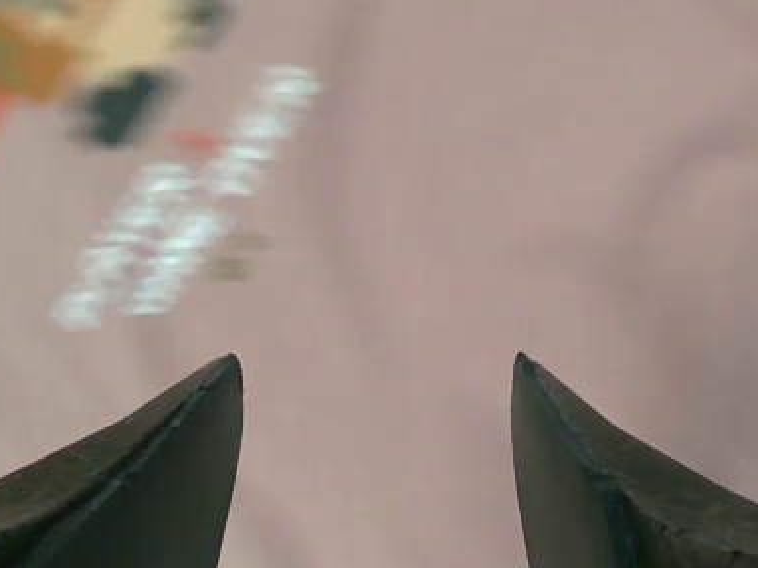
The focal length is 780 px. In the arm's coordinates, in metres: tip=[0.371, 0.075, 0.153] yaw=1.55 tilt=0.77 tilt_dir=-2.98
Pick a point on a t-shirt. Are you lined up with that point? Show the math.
T-shirt: at (361, 101)
Where the gripper would land, going straight down: (455, 287)
Error right in the picture ≈ -0.035 m
Error up in the picture ≈ 0.067 m
Picture right, in the arm's axes = (cos(yaw), sin(yaw)) = (cos(1.55), sin(1.55)) = (0.021, 1.000)
Picture up, in the arm's axes = (-sin(yaw), cos(yaw)) = (-1.000, 0.021)
Move = error right × picture right + error up × picture up = -0.035 × (0.021, 1.000) + 0.067 × (-1.000, 0.021) = (-0.068, -0.034) m
Goal = tip + move = (0.371, 0.075) + (-0.068, -0.034) = (0.303, 0.041) m
Length of the move = √((-0.068)² + (-0.034)²) = 0.076 m
Lined up (within 0.02 m)? 0.076 ≥ 0.02, so no
